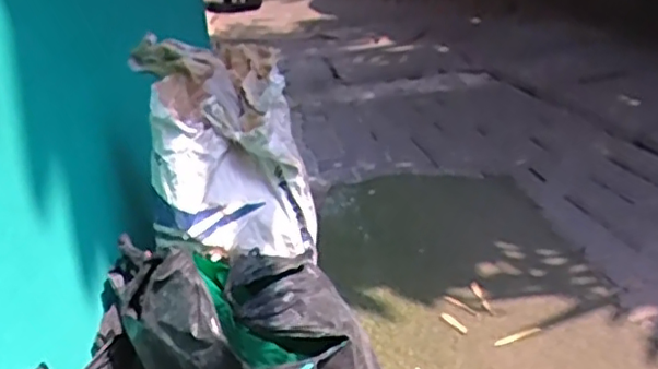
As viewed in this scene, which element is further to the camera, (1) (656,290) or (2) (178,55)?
(1) (656,290)

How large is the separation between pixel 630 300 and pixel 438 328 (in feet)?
1.103

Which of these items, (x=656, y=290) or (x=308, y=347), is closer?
(x=308, y=347)

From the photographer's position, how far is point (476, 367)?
3.418ft

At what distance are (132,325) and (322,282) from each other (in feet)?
0.754

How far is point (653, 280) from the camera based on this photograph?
129.1 centimetres

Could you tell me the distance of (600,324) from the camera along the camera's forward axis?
1119mm

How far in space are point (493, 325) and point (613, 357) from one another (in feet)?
0.660

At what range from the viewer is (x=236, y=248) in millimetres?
934

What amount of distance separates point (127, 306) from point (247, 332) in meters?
0.166

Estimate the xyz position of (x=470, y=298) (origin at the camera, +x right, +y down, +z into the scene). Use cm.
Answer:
(25.5, 20.6, 124.2)

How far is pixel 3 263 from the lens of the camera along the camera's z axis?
75.8 centimetres

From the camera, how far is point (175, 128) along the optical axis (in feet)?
2.880

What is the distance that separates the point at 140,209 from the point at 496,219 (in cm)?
84.3

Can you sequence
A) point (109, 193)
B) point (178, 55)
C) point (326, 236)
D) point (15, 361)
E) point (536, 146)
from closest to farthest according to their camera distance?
point (15, 361)
point (178, 55)
point (109, 193)
point (326, 236)
point (536, 146)

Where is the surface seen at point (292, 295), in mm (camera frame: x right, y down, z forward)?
(-42, 127, 791)

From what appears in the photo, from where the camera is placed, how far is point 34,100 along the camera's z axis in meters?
0.844

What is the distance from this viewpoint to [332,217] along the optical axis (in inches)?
67.15

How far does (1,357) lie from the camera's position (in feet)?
2.388

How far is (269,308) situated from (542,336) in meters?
0.521

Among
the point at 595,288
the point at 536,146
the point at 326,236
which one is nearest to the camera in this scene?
the point at 595,288

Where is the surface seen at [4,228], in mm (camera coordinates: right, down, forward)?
(-362, 49, 769)

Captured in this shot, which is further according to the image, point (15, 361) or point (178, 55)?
point (178, 55)
